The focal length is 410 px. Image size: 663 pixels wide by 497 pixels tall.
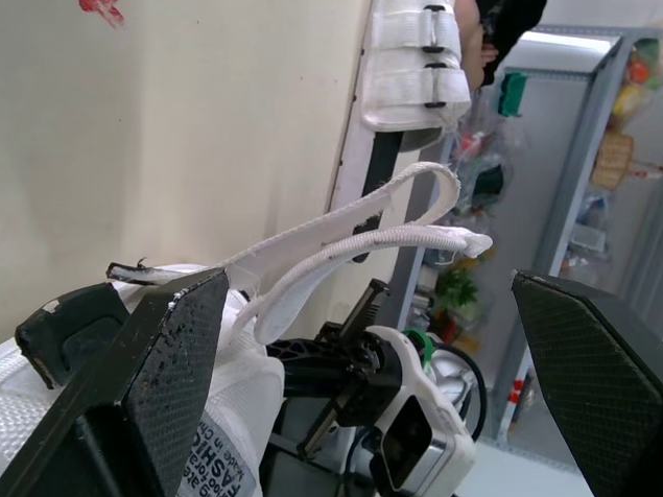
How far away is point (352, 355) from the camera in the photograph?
244 millimetres

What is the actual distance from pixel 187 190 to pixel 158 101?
0.038 m

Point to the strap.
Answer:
[363, 238]

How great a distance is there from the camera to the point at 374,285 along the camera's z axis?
25.9cm

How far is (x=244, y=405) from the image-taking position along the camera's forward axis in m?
0.142

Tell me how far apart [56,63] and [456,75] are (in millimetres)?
260

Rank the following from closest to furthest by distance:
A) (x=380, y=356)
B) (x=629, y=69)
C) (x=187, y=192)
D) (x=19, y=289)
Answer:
1. (x=19, y=289)
2. (x=187, y=192)
3. (x=380, y=356)
4. (x=629, y=69)

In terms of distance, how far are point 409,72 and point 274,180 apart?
0.141 meters

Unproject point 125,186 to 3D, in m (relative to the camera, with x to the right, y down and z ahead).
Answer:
(-0.070, -0.021, 0.139)

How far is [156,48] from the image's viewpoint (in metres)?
0.136

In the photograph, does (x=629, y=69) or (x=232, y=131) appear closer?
(x=232, y=131)

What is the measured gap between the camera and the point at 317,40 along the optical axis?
0.787 ft

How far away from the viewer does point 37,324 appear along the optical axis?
9.1 cm

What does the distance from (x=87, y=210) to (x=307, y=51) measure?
0.158 metres

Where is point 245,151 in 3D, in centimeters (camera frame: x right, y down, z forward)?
(-4.2, -4.7, 20.0)

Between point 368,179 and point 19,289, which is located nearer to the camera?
point 19,289

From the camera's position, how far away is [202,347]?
3.39 inches

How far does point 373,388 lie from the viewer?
229 mm
